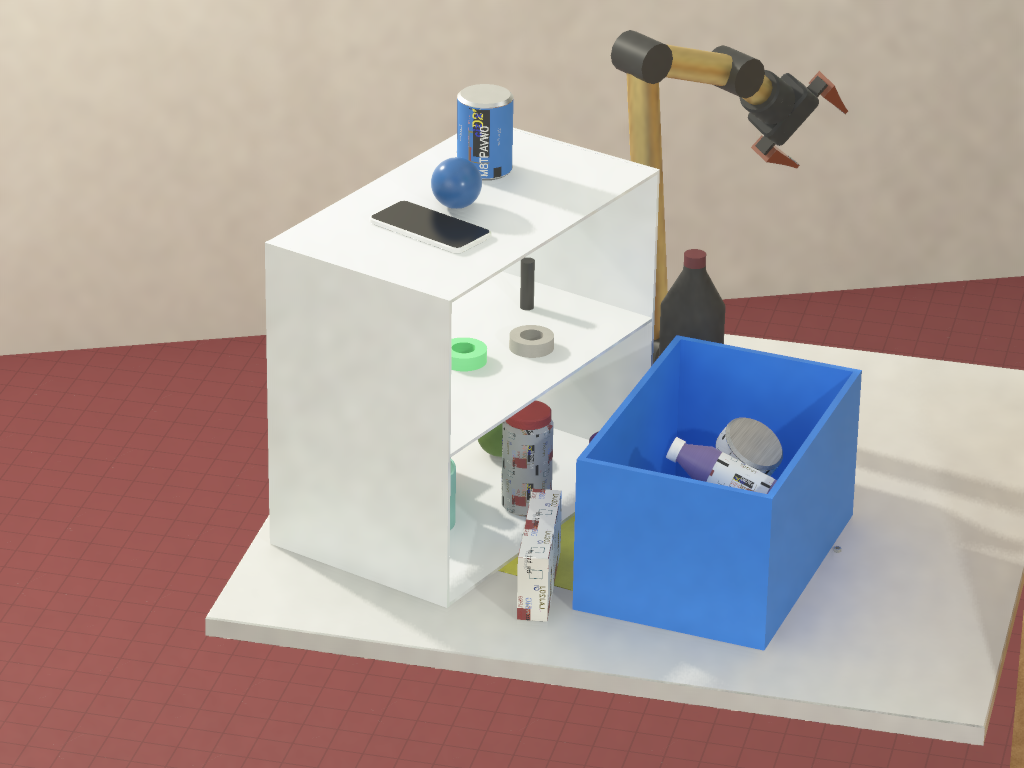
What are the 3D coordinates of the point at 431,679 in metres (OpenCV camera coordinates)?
(-0.133, 0.489, 6.353)

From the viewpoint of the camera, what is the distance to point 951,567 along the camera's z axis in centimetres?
505.6

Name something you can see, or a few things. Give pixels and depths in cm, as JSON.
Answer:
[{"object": "can", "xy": [486, 129], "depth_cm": 502.2}]

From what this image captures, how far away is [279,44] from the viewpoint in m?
7.196

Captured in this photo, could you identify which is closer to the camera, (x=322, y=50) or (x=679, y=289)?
(x=679, y=289)

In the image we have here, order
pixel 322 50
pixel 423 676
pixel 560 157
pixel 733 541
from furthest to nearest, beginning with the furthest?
pixel 322 50 > pixel 423 676 > pixel 560 157 > pixel 733 541

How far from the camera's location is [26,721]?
6221 millimetres

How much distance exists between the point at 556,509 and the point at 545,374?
0.185 metres

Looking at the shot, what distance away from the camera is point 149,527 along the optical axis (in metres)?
6.790

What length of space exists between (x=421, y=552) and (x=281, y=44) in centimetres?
244.2

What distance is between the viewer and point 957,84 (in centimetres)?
752.3

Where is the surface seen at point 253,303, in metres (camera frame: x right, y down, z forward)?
(-0.501, -0.156, 7.432)

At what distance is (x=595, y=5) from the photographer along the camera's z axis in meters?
7.289

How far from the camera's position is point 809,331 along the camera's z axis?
24.660 feet

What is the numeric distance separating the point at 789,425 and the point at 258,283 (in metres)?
2.445

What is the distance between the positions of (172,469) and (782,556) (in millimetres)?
2329

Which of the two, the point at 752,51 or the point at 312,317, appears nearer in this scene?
the point at 312,317

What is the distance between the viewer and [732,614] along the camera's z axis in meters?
4.855
